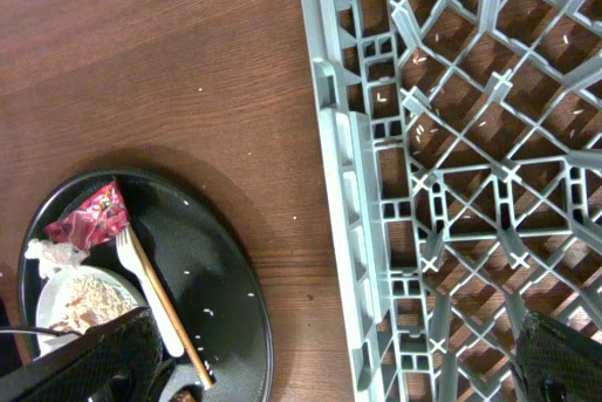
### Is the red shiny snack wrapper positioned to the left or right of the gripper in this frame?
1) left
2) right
1)

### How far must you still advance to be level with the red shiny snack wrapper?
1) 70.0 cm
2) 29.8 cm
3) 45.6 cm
2)

